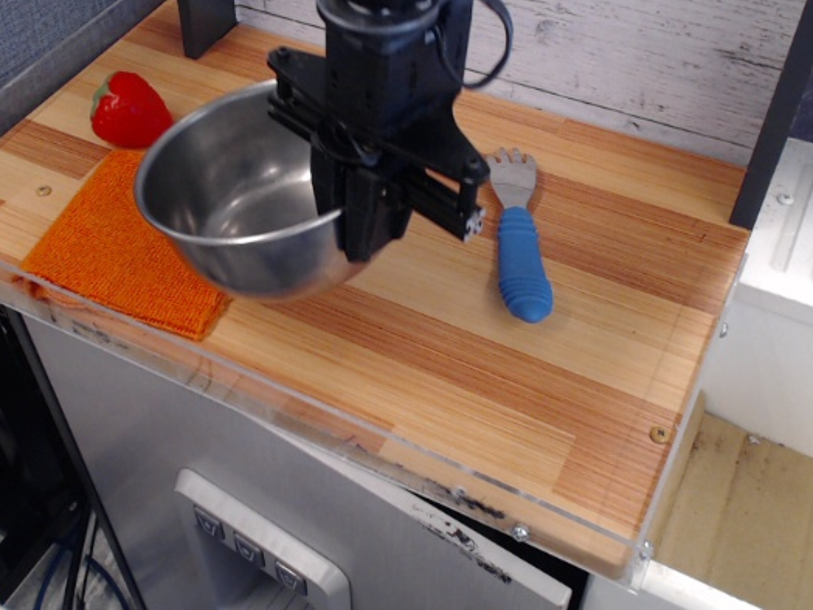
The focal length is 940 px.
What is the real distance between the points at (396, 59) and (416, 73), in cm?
1.5
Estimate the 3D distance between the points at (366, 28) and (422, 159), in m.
0.050
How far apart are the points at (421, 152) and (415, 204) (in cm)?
2.7
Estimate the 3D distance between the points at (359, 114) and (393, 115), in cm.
1.2
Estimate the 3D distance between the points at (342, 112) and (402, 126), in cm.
2.2
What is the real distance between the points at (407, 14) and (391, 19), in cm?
0.6
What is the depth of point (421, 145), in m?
0.320
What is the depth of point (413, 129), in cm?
32.5
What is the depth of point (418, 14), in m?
0.293
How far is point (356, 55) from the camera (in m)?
0.309
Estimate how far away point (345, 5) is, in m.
0.296
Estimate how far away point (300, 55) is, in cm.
35.3
